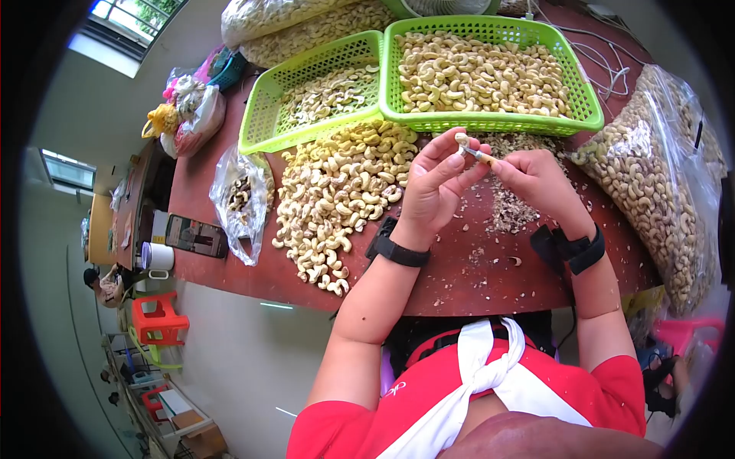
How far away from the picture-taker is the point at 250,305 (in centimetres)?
105.9

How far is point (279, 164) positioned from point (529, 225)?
48.0 centimetres

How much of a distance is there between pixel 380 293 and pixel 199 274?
21.64 inches

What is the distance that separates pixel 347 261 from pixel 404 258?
13.0 centimetres

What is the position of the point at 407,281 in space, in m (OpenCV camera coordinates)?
(0.037, 0.066, 0.302)

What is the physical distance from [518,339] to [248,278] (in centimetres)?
50.3

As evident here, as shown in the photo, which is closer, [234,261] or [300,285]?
[300,285]

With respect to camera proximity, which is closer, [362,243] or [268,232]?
[362,243]

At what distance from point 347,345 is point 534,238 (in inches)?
11.03

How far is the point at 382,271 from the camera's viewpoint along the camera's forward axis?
0.290 meters

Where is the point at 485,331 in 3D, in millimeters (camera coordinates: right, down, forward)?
(149, 140, 281)

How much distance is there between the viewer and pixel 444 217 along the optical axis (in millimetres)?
273

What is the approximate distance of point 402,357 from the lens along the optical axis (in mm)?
407

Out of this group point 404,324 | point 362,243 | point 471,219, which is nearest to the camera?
point 471,219

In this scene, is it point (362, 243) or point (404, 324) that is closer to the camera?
point (362, 243)

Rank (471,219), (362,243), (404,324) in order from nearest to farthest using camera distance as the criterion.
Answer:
(471,219), (362,243), (404,324)

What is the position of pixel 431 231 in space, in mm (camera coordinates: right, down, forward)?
(64, 1, 279)

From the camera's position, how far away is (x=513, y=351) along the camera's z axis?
0.195 m

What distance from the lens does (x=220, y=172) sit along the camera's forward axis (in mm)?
381

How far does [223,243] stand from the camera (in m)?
0.467

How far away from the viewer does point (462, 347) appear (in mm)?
249

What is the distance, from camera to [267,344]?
989mm

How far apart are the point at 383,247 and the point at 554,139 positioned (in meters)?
0.342
